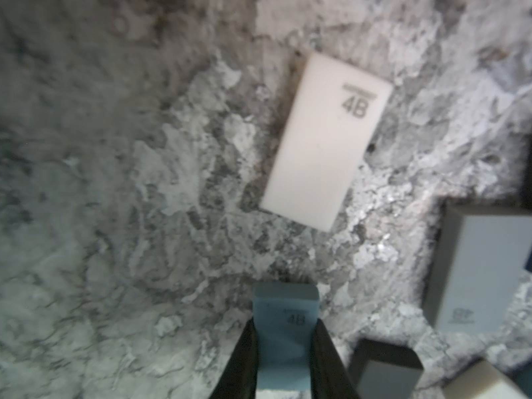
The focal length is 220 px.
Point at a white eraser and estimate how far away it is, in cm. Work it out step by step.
Location: (340, 100)
Edges: (284, 128), (361, 157)
Apparent size = sqrt((361 - 284)^2 + (157 - 128)^2) = 82 px
Physical size ≈ 2.4 cm
Distance = focal length * physical size / apparent size = 220 * 2.4 / 82 = 6.4 cm
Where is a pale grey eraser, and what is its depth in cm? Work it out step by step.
Location: (487, 238)
Edges: (465, 332), (496, 206)
Apparent size = sqrt((496 - 465)^2 + (332 - 206)^2) = 130 px
Physical size ≈ 4.5 cm
Distance = focal length * physical size / apparent size = 220 * 4.5 / 130 = 7.6 cm
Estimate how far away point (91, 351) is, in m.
0.11
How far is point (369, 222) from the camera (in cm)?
8.2
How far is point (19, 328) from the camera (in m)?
0.10
